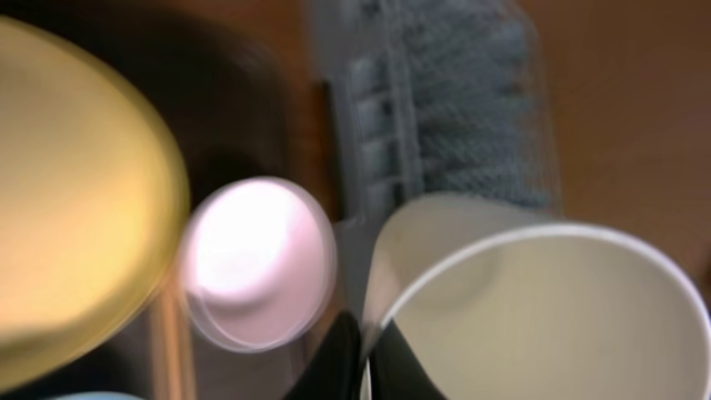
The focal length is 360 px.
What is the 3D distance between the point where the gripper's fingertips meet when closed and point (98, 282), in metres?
0.201

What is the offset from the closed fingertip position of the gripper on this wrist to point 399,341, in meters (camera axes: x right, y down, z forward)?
(0.009, -0.005, -0.022)

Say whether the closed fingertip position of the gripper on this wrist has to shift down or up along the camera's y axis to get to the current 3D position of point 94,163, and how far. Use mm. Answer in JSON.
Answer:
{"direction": "up", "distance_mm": 57}

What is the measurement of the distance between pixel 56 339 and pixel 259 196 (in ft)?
0.482

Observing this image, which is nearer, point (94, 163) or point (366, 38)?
point (94, 163)

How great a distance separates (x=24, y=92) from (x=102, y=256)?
0.334 feet

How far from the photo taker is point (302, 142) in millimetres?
360

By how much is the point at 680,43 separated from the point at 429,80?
1.742ft

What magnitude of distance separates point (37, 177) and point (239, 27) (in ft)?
0.643

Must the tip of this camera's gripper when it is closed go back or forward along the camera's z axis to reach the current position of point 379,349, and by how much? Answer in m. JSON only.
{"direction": "back", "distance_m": 0.025}

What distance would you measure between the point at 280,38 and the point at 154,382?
308mm

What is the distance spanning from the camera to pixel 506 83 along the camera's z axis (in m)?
0.627

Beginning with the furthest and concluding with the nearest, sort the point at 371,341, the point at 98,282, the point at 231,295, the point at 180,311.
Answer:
the point at 231,295 > the point at 180,311 > the point at 98,282 > the point at 371,341

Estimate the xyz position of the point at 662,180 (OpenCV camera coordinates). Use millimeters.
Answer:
(581, -38, 682)

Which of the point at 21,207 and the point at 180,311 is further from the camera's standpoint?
the point at 180,311

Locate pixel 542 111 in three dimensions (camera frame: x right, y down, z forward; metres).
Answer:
(0.405, -0.195, 0.789)

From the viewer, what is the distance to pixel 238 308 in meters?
0.287

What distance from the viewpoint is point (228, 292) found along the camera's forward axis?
0.935 ft

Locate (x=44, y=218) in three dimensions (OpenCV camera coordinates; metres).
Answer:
(-0.179, 0.010, 0.203)

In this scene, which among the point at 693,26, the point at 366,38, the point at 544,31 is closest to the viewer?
the point at 366,38

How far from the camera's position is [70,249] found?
8.29 inches

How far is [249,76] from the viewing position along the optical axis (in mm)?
320

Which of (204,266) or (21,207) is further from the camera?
(204,266)

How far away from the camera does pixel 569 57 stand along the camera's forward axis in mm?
742

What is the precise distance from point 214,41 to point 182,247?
170 mm

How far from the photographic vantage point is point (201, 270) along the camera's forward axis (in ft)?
0.887

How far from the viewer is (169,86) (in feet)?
0.871
